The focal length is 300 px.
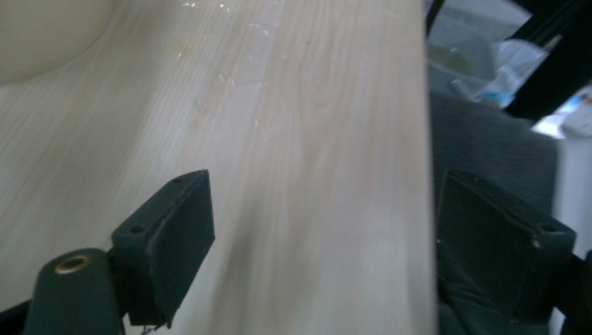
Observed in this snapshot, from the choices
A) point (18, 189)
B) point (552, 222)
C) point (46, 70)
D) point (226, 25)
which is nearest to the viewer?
point (552, 222)

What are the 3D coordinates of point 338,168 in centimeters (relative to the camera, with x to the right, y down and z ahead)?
(2.3, 0.0, 16.6)

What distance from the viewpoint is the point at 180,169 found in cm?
14.9

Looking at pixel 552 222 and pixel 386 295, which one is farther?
pixel 386 295

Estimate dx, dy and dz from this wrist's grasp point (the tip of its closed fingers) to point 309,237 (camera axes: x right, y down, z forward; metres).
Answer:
(-0.003, 0.027, 0.033)

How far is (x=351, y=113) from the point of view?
184mm

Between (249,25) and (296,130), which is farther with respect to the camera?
(249,25)

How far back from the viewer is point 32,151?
0.456ft

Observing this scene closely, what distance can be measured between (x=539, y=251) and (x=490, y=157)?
0.23 m

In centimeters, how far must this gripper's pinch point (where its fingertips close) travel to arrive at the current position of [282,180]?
4.6

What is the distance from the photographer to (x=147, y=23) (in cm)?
18.4

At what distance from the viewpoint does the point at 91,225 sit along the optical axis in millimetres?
131

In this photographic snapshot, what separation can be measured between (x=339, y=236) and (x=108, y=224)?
106 millimetres

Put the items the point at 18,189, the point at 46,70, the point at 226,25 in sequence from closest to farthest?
the point at 18,189
the point at 46,70
the point at 226,25

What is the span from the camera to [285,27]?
20.5 centimetres

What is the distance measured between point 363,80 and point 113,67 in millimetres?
148

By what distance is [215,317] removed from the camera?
0.411ft

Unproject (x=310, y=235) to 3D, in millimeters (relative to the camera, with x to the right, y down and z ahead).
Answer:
(7, 33, 148)

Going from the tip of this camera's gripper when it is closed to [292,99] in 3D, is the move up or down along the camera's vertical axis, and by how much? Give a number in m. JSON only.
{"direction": "up", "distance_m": 0.048}

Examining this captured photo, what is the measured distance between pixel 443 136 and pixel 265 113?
17.5cm

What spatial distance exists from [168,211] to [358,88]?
0.15 meters

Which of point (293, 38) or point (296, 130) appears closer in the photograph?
point (296, 130)

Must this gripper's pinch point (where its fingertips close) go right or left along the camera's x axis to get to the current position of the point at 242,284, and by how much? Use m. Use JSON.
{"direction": "left", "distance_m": 0.033}

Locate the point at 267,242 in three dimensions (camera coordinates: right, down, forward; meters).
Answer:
(-0.013, 0.035, 0.142)

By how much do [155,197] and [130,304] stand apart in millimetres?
26

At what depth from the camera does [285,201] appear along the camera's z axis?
153mm

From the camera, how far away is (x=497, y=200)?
76mm
